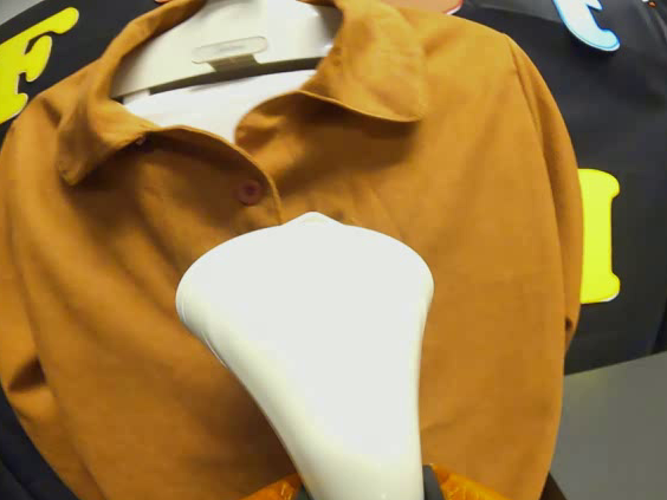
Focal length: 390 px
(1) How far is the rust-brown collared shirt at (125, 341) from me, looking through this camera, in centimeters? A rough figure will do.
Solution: ~21 centimeters
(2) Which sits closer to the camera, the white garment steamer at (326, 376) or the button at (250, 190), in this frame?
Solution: the white garment steamer
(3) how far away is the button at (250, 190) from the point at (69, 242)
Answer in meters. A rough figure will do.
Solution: ~0.12 meters
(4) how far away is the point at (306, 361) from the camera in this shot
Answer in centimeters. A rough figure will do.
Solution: ~12 centimeters
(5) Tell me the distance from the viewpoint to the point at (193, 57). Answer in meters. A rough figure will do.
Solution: ~0.20 meters
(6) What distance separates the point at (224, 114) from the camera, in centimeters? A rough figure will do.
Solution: ~20 centimeters
